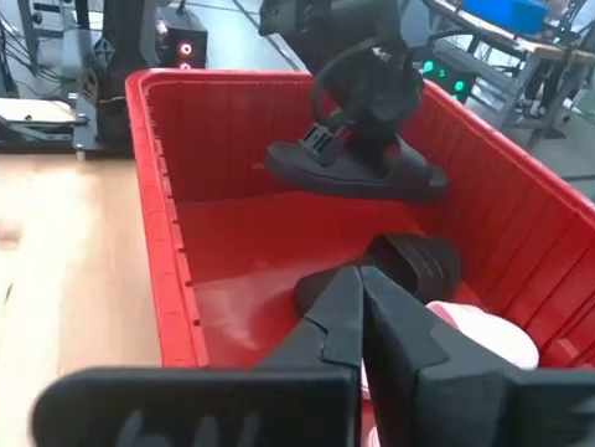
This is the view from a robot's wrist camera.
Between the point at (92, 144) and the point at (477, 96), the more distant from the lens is the point at (477, 96).
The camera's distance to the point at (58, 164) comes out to 65 cm.
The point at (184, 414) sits 4 cm from the camera.
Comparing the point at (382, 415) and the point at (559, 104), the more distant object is the point at (559, 104).
